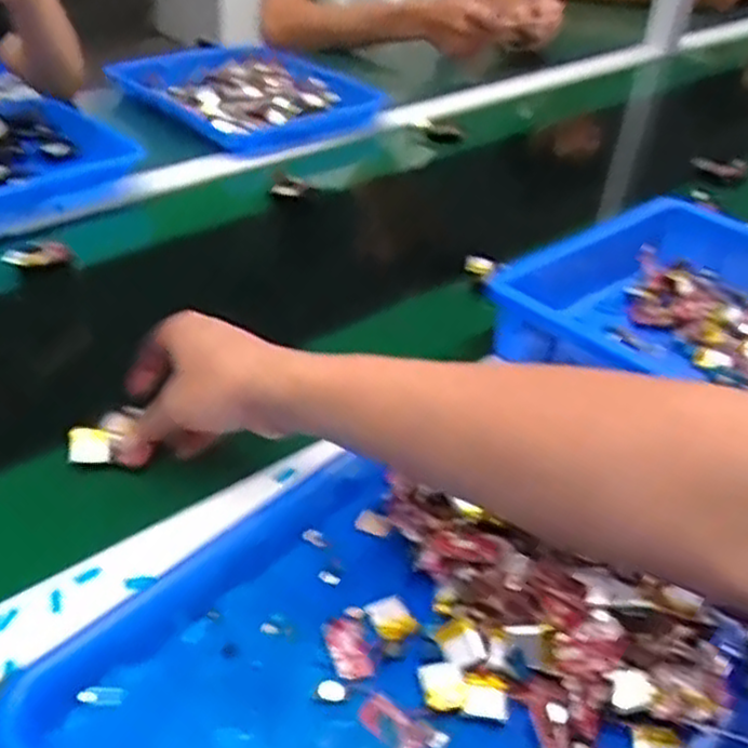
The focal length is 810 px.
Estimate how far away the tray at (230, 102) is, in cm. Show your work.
Endpoints: (124, 94), (387, 94)
Real size ≈ 34.1 cm
Size in pixels = 387 - 124 = 263 px
Depth = focal length × real size / size in pixels = 810 × 34.1 / 263 = 105.0 cm
